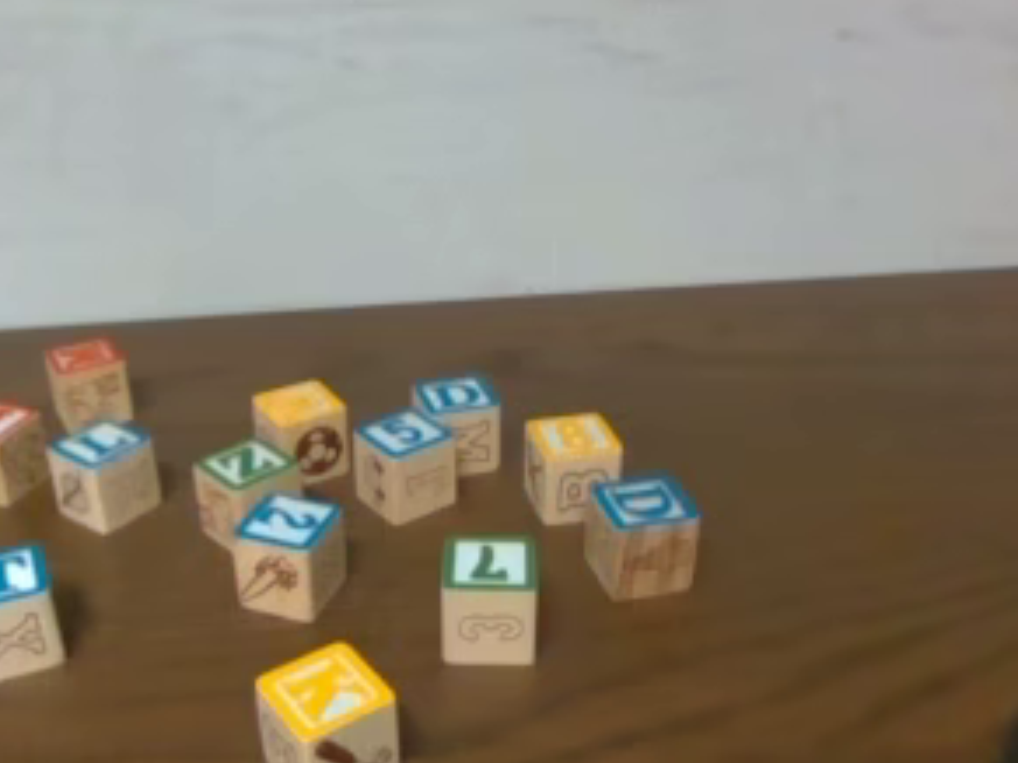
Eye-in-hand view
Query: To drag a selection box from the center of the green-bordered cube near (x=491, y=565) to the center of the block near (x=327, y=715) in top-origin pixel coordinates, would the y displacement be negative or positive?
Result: positive
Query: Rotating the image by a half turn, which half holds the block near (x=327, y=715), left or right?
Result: right
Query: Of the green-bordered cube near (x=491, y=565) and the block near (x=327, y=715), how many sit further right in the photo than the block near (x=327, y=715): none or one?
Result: one
